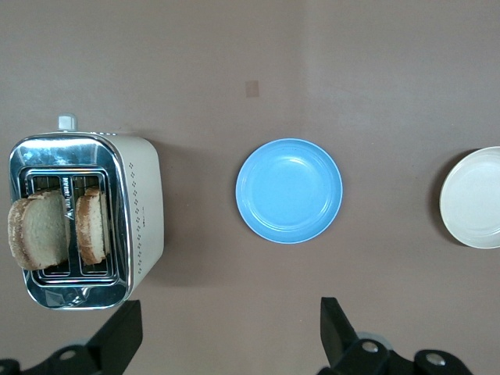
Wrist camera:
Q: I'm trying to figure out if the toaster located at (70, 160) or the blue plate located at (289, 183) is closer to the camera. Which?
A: the toaster
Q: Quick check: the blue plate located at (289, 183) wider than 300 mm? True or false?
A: false
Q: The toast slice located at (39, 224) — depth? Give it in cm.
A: roughly 39 cm
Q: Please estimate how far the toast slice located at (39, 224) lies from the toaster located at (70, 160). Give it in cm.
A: roughly 9 cm
